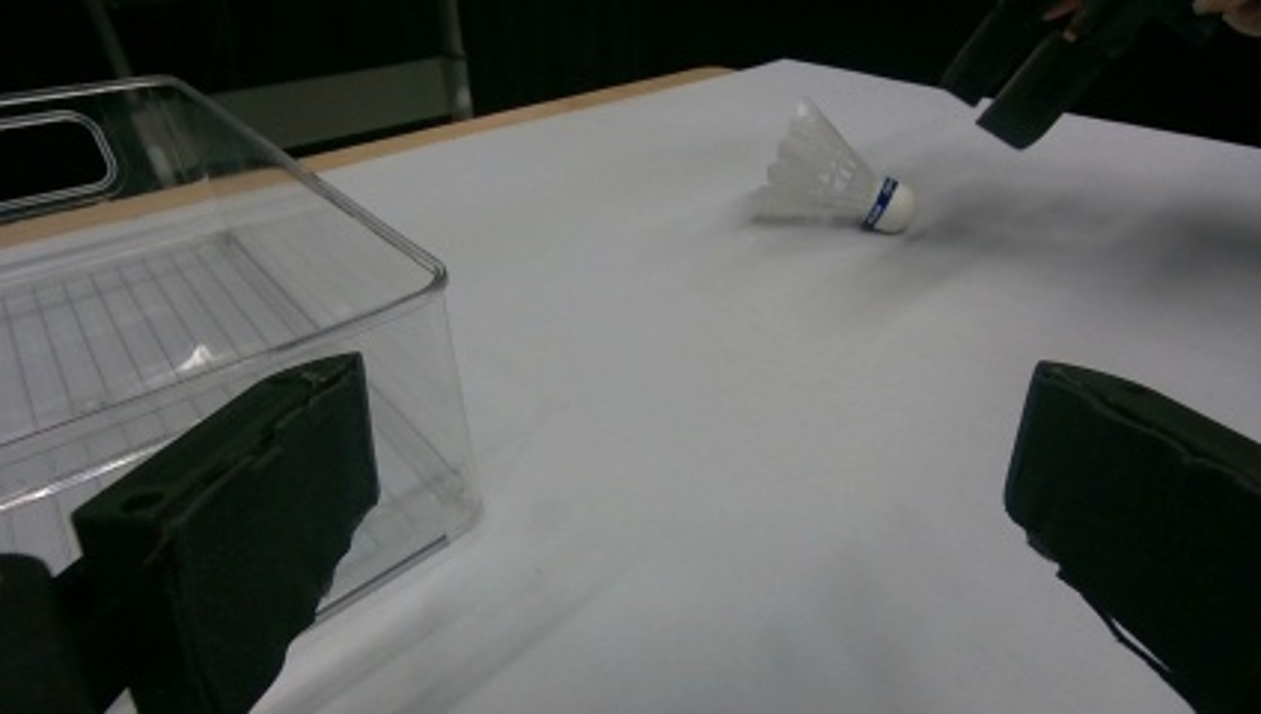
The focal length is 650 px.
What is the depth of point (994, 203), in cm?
37.5
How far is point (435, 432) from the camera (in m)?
0.156
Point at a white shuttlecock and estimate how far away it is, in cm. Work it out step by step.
Pixel: (825, 185)
Endpoints: (777, 155), (907, 188)
Size in the image = √((907 - 777)² + (188 - 155)²) = 134 px
True size ≈ 6.8 cm
Distance = focal length · true size / size in the image = 650 · 6.8 / 134 = 33.0 cm
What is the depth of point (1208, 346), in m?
0.261
